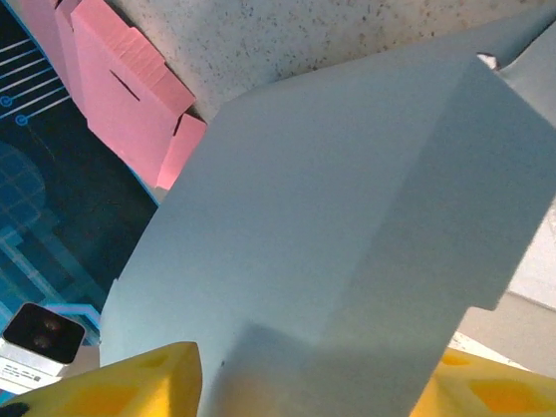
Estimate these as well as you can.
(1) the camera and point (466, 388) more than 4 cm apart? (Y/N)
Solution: Y.
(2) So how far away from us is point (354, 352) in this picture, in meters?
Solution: 0.07
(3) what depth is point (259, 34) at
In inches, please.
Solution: 9
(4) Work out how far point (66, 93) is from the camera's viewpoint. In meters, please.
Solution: 0.73
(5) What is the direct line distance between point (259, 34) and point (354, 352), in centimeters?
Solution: 22
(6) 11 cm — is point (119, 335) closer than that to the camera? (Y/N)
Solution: N.
